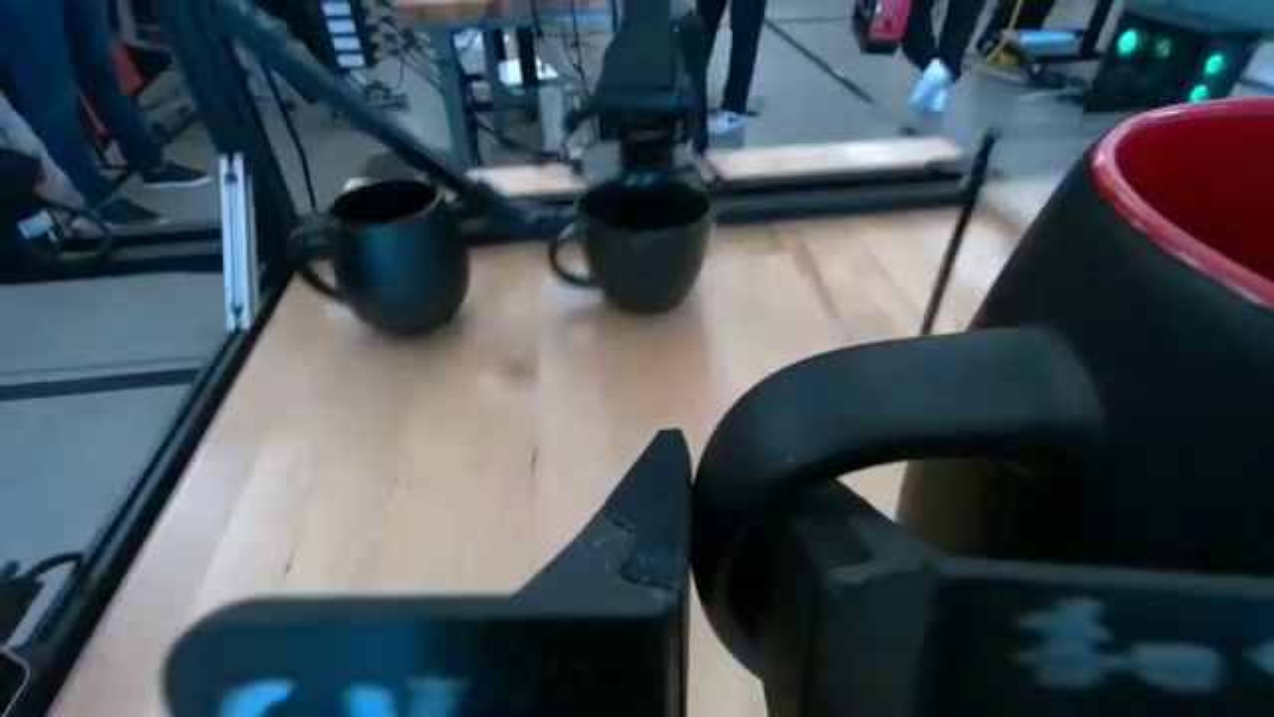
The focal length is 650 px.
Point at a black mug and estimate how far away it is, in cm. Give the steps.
Pixel: (387, 230)
Opposite edges: (348, 191), (419, 334)
Apparent span = √((419 − 348)² + (334 − 191)²) = 160 px
Physical span ≈ 12.5 cm
Depth = focal length × physical span / apparent span = 650 × 12.5 / 160 = 50.8 cm
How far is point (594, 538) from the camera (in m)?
0.069
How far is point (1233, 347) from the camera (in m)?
0.063
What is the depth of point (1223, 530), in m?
0.064
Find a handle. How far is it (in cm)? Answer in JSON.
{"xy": [970, 395], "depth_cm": 7.6}
